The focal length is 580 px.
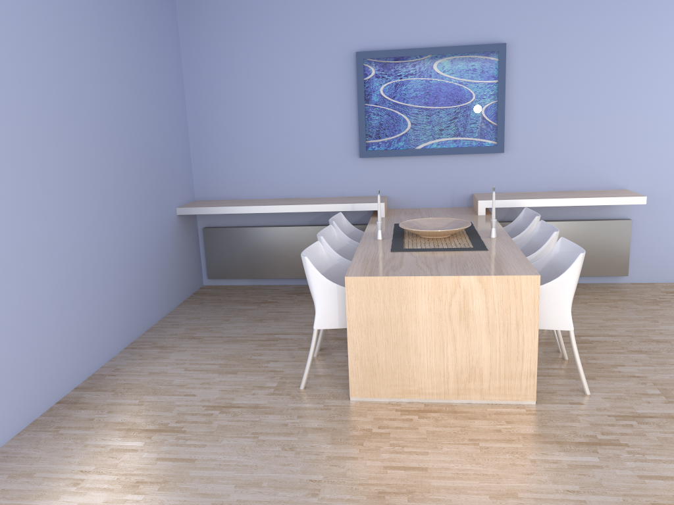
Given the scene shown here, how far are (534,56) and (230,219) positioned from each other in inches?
120

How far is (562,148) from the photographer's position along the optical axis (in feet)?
16.5

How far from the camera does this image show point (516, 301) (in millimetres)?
3013

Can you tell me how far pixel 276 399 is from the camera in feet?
10.9

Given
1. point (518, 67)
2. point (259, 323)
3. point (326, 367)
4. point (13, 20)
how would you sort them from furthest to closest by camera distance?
point (518, 67)
point (259, 323)
point (326, 367)
point (13, 20)

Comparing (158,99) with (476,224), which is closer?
(476,224)

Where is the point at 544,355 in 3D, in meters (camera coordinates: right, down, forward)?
(1.33, 0.66, 3.75)

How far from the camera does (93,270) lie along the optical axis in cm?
379

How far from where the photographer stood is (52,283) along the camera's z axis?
11.1 feet

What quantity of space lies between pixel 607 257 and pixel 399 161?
6.58 ft

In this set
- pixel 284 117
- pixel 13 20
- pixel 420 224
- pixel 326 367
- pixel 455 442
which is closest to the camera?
pixel 455 442

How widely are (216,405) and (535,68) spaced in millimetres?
3743

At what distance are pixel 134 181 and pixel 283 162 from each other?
1461mm

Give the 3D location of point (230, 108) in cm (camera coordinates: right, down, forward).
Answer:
(-97, -132, 532)

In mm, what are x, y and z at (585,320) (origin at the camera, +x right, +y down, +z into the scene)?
(1845, 506, 4335)

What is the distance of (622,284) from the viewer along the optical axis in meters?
5.18

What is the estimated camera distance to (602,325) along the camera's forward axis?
4229 mm

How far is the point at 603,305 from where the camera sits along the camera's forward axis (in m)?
4.65

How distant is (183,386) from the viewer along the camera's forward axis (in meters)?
3.52

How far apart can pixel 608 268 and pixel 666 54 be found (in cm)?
182

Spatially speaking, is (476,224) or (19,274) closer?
(19,274)

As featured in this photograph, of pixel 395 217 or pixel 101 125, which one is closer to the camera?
pixel 101 125

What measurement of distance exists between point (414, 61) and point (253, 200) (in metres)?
1.88
